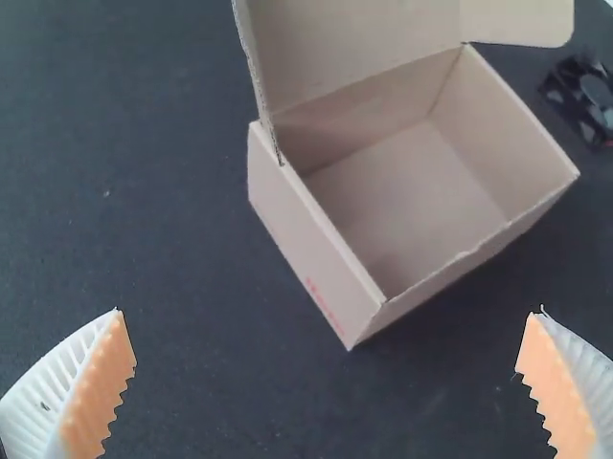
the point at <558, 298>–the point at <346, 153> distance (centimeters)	20
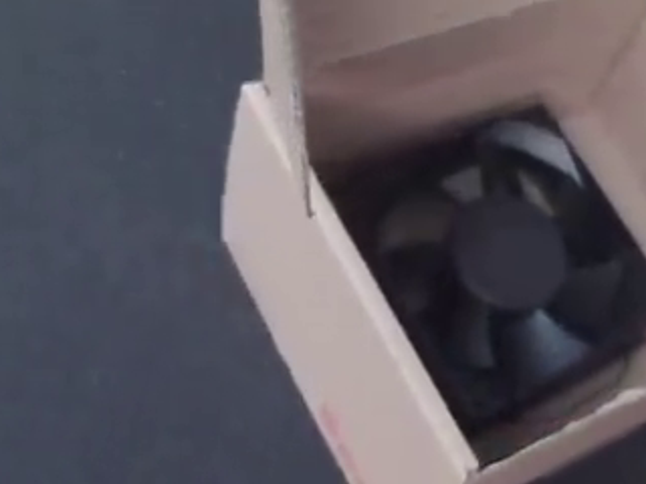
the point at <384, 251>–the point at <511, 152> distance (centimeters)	6
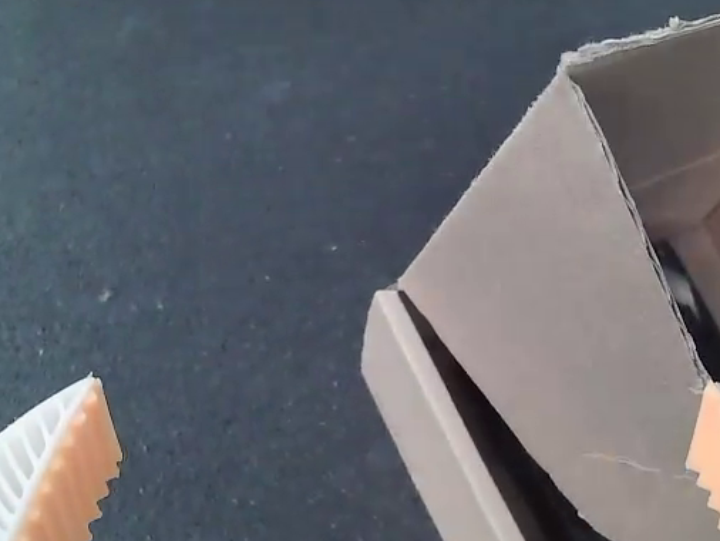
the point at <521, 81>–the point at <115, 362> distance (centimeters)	22
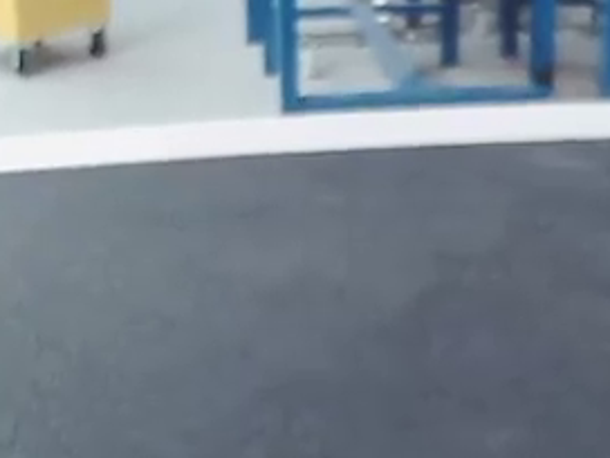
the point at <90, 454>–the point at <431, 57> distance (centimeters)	339
